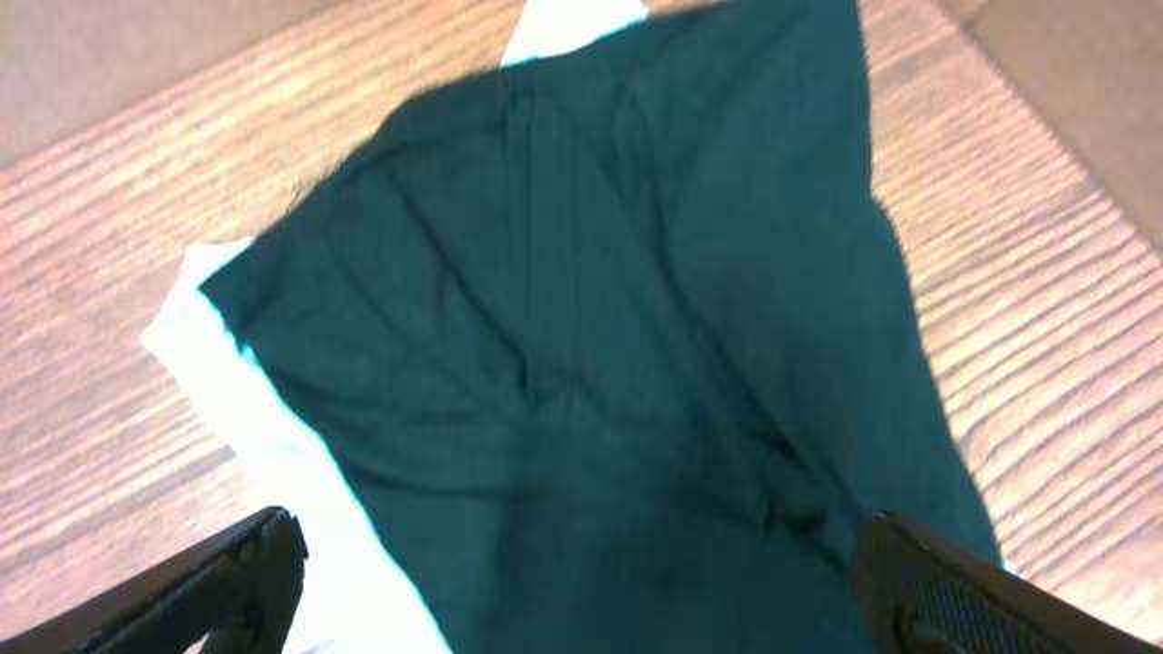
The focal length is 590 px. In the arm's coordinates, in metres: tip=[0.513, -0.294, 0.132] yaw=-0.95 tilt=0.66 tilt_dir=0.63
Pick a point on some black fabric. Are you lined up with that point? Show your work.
Black fabric: at (571, 309)
Where the gripper would land if lowered straight down: (580, 498)
Offset right in the image: about -0.003 m
Offset up in the image: about 0.071 m
Image right, in the arm's axes = (cos(yaw), sin(yaw)) = (cos(-0.95), sin(-0.95)) = (0.582, -0.813)
Image up, in the arm's axes = (-sin(yaw), cos(yaw)) = (0.813, 0.582)
Move = offset right * image right + offset up * image up = -0.003 * (0.582, -0.813) + 0.071 * (0.813, 0.582) = (0.056, 0.044) m
Goal = tip + move = (0.513, -0.294) + (0.056, 0.044) = (0.569, -0.250) m
Distance to move = sqrt(0.056^2 + 0.044^2) = 0.071 m
Lined up (within 0.02 m)? 0.071 >= 0.02, so no
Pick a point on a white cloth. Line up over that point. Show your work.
White cloth: at (360, 614)
Where the gripper would land if lowered straight down: (580, 498)
Offset right in the image: about -0.081 m
Offset up in the image: about -0.043 m
Image right, in the arm's axes = (cos(yaw), sin(yaw)) = (cos(-0.95), sin(-0.95)) = (0.582, -0.813)
Image up, in the arm's axes = (-sin(yaw), cos(yaw)) = (0.813, 0.582)
Move = offset right * image right + offset up * image up = -0.081 * (0.582, -0.813) + (-0.043) * (0.813, 0.582) = (-0.082, 0.041) m
Goal = tip + move = (0.513, -0.294) + (-0.082, 0.041) = (0.431, -0.253) m
Distance to move = sqrt((-0.082)^2 + 0.041^2) = 0.092 m
Lined up before moving (within 0.02 m)? 0.092 >= 0.02, so no
